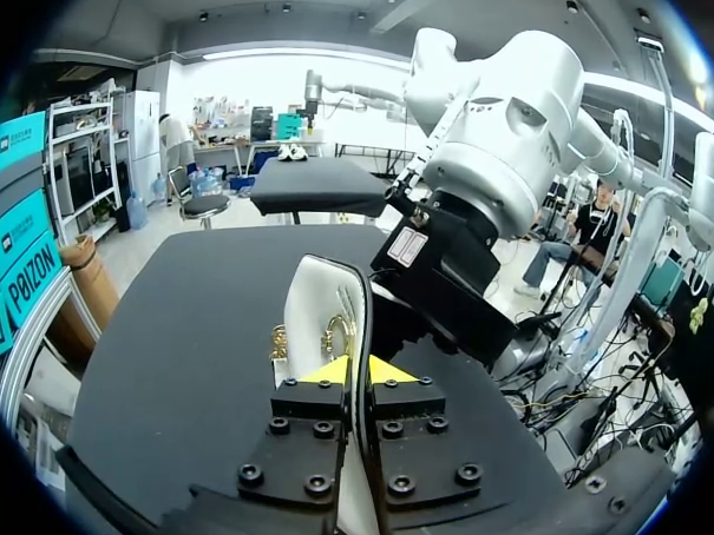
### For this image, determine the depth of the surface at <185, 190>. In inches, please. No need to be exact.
55 inches.

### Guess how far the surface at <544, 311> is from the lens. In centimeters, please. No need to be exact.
113 centimeters.

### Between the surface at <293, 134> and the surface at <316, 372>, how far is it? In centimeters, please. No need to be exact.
462 centimeters.

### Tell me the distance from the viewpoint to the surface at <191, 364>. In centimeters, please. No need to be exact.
29 centimeters.

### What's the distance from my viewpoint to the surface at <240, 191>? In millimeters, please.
3498 millimeters.

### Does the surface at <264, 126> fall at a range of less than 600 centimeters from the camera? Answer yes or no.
Yes.

